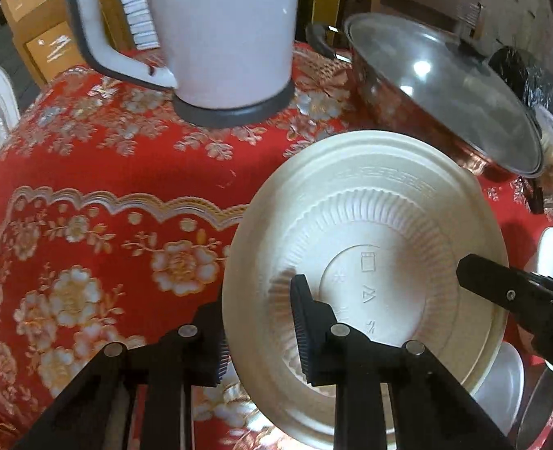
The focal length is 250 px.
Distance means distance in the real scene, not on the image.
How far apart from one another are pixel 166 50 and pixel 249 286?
0.21m

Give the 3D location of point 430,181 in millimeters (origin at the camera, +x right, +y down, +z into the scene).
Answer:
(84, -22, 117)

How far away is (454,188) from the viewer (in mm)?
110

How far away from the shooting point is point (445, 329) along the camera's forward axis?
0.12 m

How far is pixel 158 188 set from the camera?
20.1 centimetres

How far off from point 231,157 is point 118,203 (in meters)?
0.11

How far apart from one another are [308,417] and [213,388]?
0.323ft

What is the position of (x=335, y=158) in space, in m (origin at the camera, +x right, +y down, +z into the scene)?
(0.026, -0.029, 0.107)

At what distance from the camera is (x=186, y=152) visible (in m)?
0.22

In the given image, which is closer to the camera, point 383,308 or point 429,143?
point 383,308

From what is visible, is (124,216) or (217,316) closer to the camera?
(217,316)

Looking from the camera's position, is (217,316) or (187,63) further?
(187,63)

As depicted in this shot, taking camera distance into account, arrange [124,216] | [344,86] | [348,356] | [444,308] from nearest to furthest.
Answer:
[348,356]
[444,308]
[124,216]
[344,86]

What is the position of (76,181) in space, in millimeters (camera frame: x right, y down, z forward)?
(-211, -45, 202)

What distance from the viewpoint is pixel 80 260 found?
17.0 centimetres

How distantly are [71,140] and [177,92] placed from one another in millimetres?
162

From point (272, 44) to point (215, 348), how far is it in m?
0.22

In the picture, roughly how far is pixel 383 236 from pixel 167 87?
0.724 ft

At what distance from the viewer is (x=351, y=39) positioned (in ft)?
0.58

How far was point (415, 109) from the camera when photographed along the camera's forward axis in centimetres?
15.1

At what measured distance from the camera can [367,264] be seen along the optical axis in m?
0.14

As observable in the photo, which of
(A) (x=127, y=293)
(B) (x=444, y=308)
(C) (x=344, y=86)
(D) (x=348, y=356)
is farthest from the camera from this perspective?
(C) (x=344, y=86)

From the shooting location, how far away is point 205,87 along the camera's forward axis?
196 mm
